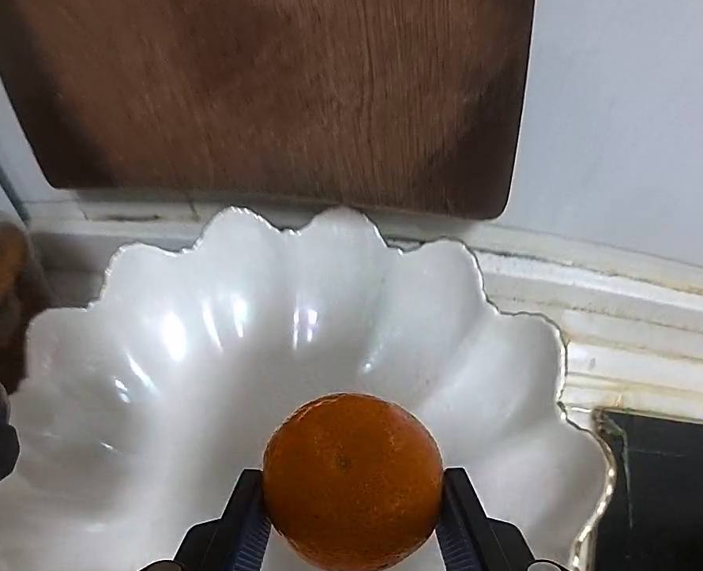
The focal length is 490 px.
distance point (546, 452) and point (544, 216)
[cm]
12.1 centimetres
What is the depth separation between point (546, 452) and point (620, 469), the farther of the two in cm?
2.8 centimetres
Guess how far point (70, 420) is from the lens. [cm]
22.3 centimetres
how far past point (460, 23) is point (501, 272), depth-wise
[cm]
11.0 centimetres
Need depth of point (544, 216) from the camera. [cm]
23.7 centimetres
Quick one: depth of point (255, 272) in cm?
26.5 centimetres
